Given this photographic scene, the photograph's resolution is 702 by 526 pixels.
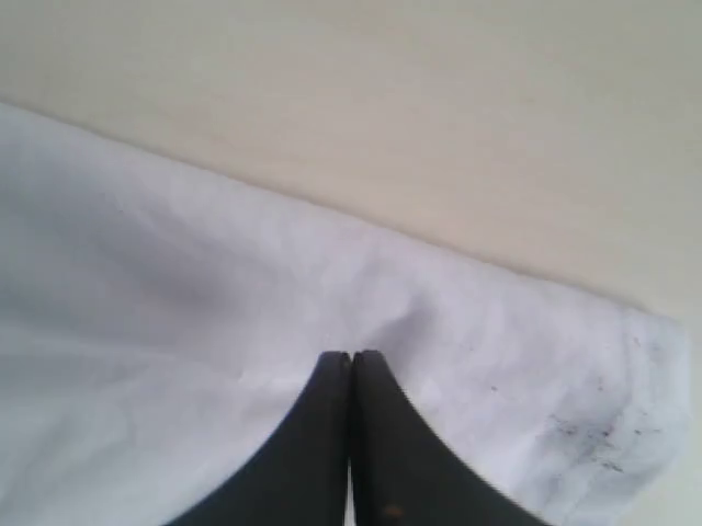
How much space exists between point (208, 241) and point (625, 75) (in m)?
0.136

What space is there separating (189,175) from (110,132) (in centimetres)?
2.6

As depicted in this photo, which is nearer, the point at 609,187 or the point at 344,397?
the point at 344,397

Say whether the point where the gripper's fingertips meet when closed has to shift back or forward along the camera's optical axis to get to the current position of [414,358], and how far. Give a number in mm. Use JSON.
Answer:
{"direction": "forward", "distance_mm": 46}

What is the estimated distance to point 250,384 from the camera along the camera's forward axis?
0.540 feet

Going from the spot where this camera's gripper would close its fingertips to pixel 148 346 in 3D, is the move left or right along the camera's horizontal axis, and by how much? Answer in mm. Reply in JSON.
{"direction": "left", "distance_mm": 60}

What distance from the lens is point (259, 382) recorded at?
0.165m

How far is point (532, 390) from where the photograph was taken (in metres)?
0.168

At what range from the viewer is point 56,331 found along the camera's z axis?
0.532 ft

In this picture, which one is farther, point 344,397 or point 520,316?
point 520,316

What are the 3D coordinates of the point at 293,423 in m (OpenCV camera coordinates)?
(-0.009, 0.029, 0.086)

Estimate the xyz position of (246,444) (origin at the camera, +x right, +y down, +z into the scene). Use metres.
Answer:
(-0.031, 0.061, 0.165)

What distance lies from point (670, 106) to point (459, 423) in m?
0.117

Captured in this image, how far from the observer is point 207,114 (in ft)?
0.529

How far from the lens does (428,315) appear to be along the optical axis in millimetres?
166

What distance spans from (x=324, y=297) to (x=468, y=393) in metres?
0.054

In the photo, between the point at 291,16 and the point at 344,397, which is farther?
the point at 291,16

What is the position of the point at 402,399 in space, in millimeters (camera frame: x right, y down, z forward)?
(9, 27, 94)

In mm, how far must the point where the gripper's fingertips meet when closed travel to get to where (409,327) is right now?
50

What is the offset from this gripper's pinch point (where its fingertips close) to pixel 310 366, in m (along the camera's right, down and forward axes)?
(-0.011, 0.006, 0.045)

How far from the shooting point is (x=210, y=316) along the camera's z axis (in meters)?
0.164

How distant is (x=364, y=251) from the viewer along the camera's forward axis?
165mm

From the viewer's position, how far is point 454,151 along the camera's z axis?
165mm

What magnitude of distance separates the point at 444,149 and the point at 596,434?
3.94 inches

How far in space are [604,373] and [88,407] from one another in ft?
0.517
